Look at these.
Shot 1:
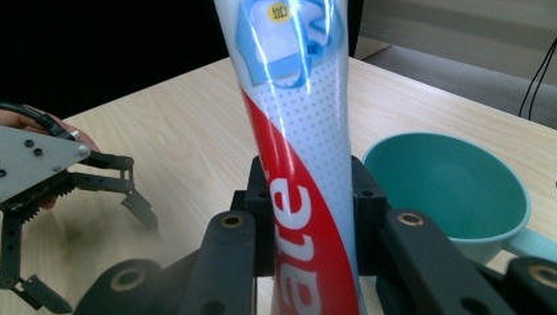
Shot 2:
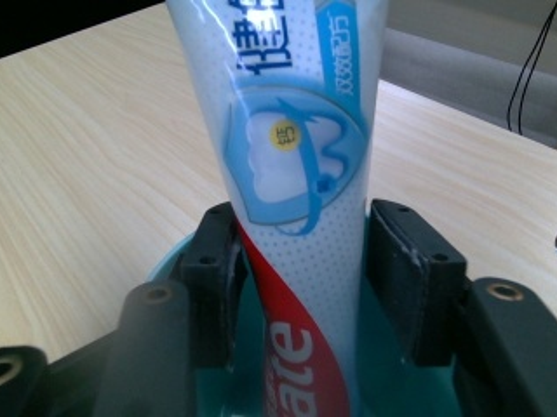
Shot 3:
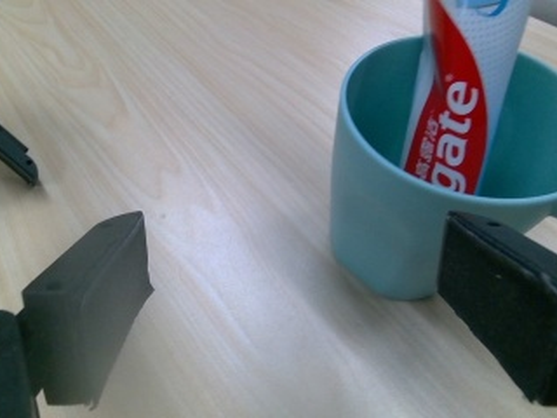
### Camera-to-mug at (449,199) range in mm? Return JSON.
{"result_mm": 116}

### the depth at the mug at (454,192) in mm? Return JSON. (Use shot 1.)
{"result_mm": 205}

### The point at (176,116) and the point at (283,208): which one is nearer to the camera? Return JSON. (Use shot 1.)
{"result": "point at (283,208)"}

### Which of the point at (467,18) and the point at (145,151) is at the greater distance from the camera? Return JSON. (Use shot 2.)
{"result": "point at (467,18)"}

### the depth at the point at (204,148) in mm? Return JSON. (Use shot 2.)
{"result_mm": 300}

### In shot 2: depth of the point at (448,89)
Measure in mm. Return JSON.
{"result_mm": 1471}

